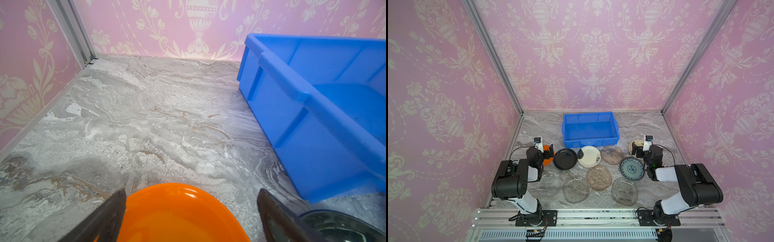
> How far back from the lens is the round orange plastic plate located at (177, 216)?
The round orange plastic plate located at (177, 216) sits about 0.13 metres away.
> How far back from the lens is the point at (334, 119)?
The point at (334, 119) sits about 0.11 metres away.
> How far back from the lens is the point at (227, 55)?
The point at (227, 55) sits about 0.42 metres away.
> How far back from the lens is the point at (322, 18)?
The point at (322, 18) sits about 0.36 metres away.
> How far back from the lens is the point at (135, 27)?
The point at (135, 27) sits about 0.37 metres away.
